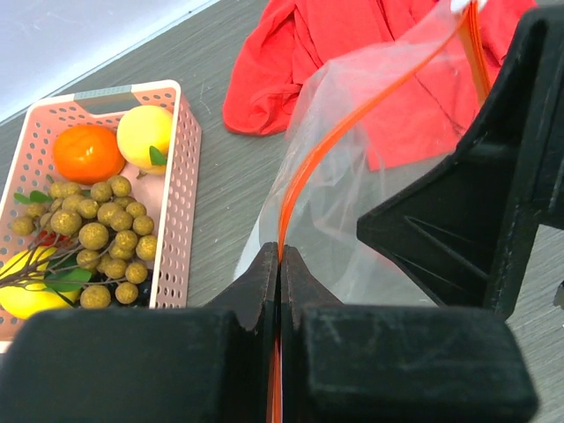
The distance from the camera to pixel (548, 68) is 3.2 inches.
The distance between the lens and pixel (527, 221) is 4.0 inches.
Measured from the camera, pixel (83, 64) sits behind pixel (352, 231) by 6.7 inches.
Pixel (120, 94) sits 16.1 inches from the camera.
